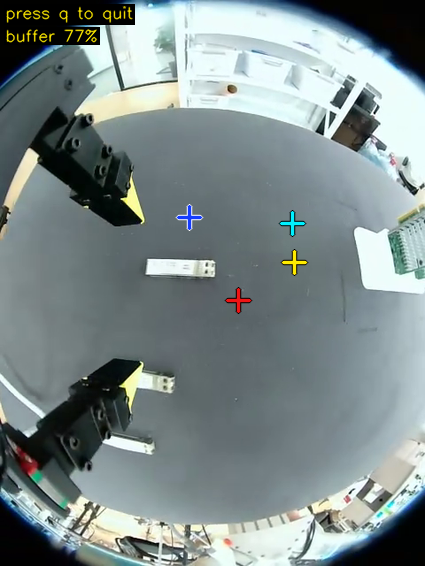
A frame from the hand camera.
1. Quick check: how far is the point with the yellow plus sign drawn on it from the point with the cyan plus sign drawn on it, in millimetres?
around 43 mm
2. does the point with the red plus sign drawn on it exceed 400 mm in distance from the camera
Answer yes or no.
no
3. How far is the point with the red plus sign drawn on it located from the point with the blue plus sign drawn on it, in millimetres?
around 88 mm
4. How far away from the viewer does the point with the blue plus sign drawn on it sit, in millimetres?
around 164 mm
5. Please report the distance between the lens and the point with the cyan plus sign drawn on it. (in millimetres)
around 171 mm
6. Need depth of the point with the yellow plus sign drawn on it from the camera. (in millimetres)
around 164 mm
